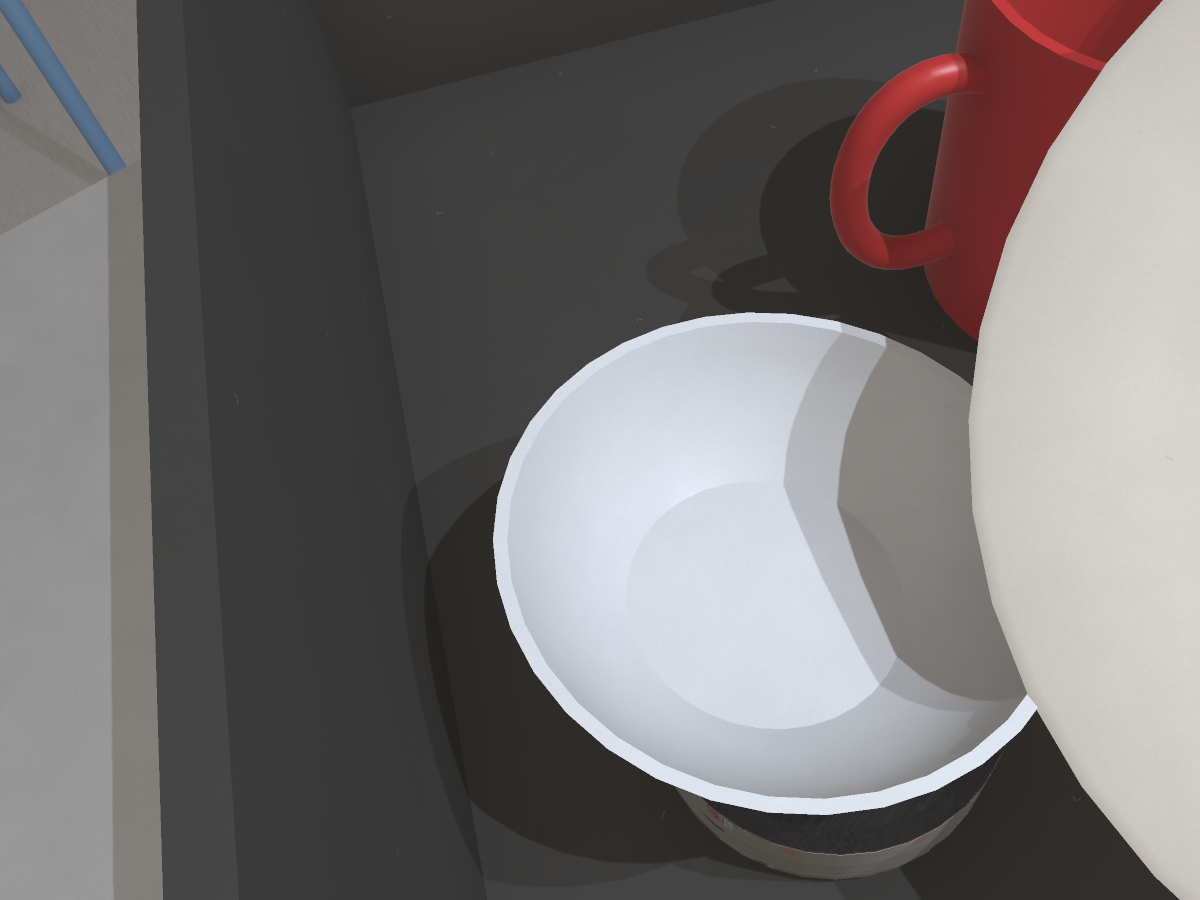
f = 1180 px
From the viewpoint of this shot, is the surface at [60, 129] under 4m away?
yes

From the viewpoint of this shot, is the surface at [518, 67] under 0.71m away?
yes

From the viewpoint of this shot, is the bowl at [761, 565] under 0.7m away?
yes

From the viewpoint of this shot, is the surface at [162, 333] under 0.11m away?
no

